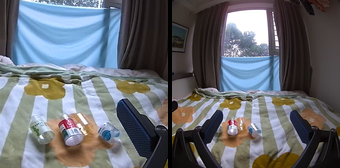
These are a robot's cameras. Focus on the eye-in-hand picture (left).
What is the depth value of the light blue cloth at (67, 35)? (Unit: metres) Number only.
1.305
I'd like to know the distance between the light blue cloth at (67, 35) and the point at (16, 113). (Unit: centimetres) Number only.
96.9
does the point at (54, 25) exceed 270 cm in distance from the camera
Nope.
